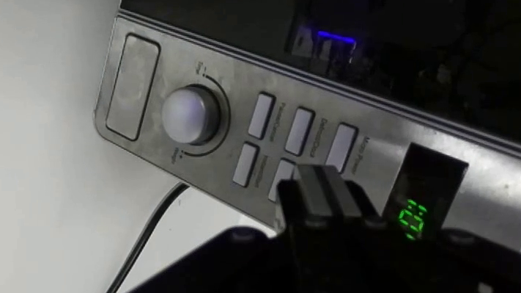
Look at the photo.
From the image, the width of the round knob is estimated at 31 mm.
The actual distance between the round knob at [191, 116] and the green-lit display at [425, 181] is close to 116 mm.
In camera coordinates, the round knob has a depth of 260 mm.
